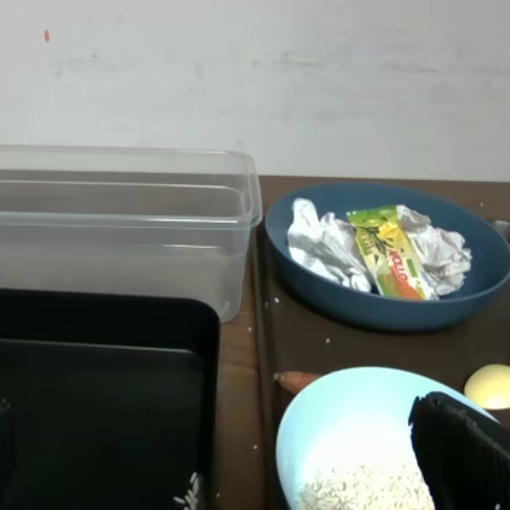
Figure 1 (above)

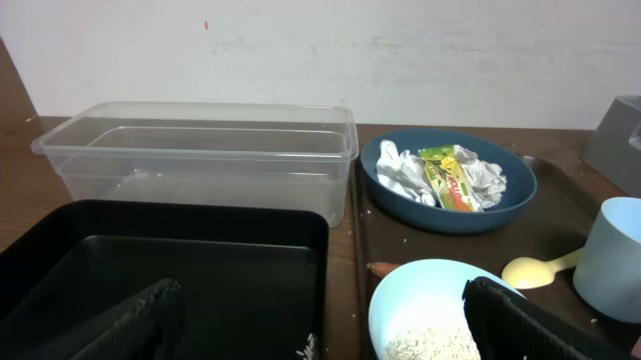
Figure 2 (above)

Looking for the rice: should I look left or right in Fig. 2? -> Right
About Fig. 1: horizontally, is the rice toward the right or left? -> Right
